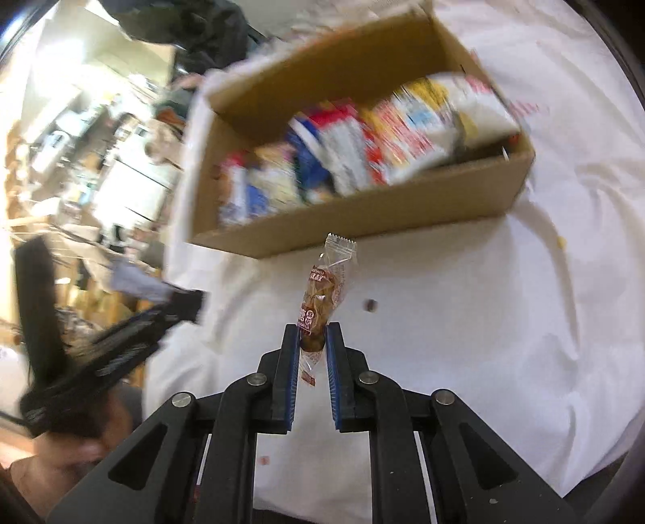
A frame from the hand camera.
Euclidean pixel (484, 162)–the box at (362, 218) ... 3.7 in
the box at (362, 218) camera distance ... 6.8 in
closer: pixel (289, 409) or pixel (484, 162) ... pixel (289, 409)
